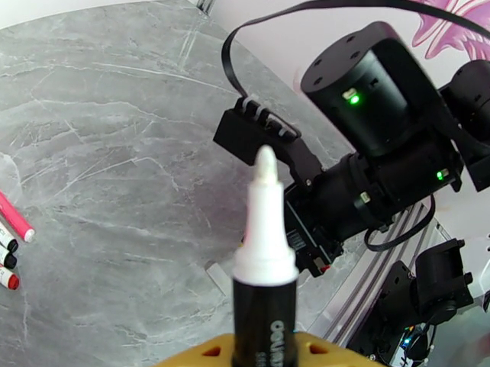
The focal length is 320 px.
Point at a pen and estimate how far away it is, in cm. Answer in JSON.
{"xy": [265, 274], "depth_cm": 6.2}
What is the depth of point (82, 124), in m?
0.356
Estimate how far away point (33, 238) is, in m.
0.252
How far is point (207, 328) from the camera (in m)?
0.297
